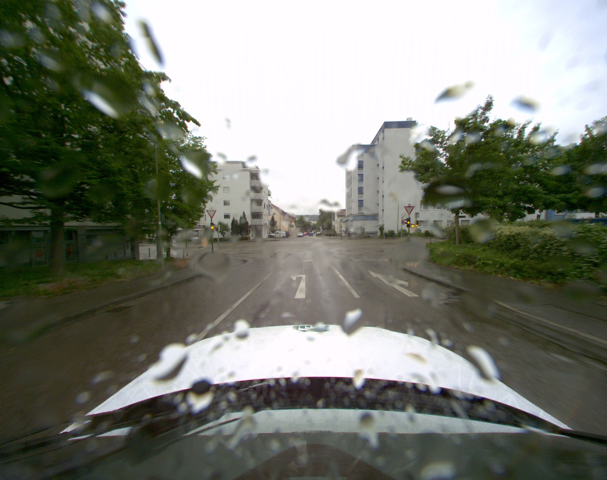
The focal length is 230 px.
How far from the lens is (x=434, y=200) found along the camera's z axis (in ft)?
48.7

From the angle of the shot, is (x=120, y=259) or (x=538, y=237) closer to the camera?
(x=538, y=237)

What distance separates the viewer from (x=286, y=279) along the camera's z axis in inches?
330

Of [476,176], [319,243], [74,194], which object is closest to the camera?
[74,194]

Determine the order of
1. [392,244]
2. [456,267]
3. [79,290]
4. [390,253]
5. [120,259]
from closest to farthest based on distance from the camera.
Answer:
[79,290] < [456,267] < [120,259] < [390,253] < [392,244]

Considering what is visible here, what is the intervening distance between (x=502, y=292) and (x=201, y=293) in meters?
7.93

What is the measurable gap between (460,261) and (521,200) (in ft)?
41.8

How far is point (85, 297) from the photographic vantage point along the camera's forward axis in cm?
599

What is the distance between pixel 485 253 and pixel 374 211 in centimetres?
4183

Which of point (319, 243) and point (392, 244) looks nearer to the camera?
point (392, 244)

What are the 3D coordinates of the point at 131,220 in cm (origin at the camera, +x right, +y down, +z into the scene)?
(-735, -76, 945)

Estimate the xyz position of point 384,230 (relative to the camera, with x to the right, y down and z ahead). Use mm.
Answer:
(14929, -1589, 44342)

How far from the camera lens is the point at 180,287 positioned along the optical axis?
7554 mm

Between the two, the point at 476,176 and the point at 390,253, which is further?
the point at 390,253

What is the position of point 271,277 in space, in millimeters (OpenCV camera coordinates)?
(-1456, 1514, 9083)

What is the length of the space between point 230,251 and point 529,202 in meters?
28.3

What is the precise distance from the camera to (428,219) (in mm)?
43997

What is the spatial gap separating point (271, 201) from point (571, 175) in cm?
5570

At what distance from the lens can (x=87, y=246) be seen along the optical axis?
517 inches

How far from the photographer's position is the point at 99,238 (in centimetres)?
1396

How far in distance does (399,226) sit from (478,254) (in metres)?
36.7

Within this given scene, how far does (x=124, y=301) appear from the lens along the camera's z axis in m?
5.93

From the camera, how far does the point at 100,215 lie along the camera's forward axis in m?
8.83
